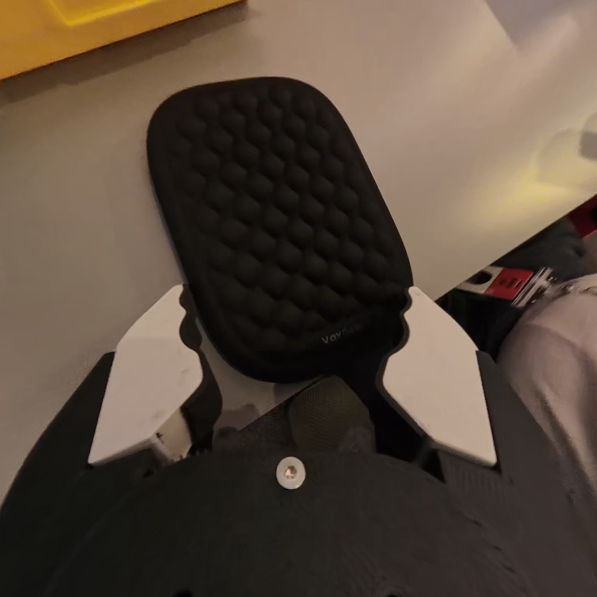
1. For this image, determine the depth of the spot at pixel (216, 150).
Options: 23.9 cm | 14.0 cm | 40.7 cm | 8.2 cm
14.0 cm
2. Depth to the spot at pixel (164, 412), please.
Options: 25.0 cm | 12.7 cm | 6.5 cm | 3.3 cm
6.5 cm
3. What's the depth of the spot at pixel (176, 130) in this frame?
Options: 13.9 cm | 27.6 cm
13.9 cm
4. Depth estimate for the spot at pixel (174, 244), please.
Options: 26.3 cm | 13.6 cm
13.6 cm
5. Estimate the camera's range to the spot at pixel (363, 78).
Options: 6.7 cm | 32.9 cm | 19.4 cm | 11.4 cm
19.4 cm
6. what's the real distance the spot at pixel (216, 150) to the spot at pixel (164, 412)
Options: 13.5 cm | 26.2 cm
13.5 cm
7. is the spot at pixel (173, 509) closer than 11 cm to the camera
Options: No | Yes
Yes
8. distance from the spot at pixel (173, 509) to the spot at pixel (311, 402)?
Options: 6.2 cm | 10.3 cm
10.3 cm
